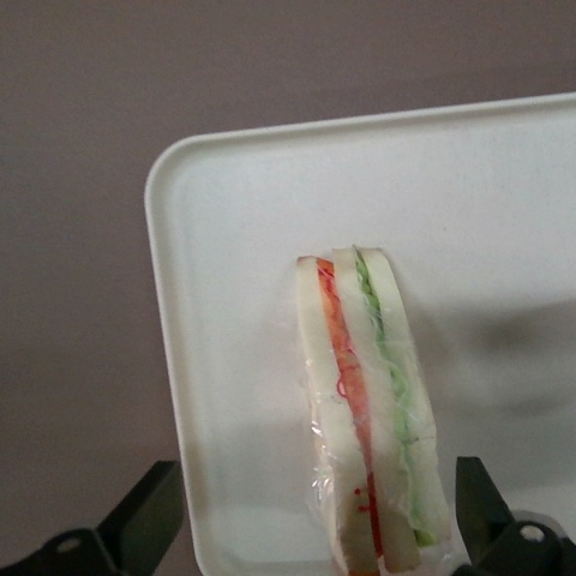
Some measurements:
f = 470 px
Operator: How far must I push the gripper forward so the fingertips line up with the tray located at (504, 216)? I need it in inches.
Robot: Roughly 3.5 inches ahead of the tips.
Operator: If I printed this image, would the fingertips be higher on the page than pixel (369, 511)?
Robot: Yep.
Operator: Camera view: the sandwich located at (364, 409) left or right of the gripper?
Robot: Hmm, right.
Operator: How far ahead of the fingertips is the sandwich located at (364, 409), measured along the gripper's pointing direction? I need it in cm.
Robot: About 2.2 centimetres.
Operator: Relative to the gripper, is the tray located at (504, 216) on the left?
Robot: Nope.
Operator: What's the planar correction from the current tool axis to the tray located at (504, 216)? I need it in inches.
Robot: Move 3.6 inches right and 3.1 inches up.
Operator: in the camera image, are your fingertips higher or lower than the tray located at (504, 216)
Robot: In the camera image, the fingertips appear lower than the tray located at (504, 216).
